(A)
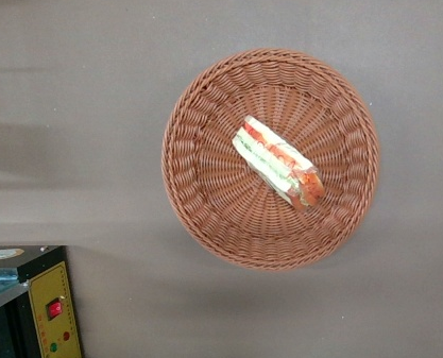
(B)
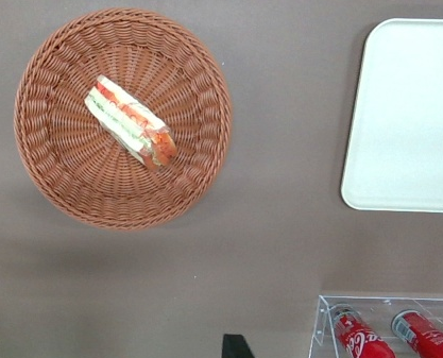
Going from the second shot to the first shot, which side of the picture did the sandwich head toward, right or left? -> Right.
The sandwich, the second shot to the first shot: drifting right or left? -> Right.
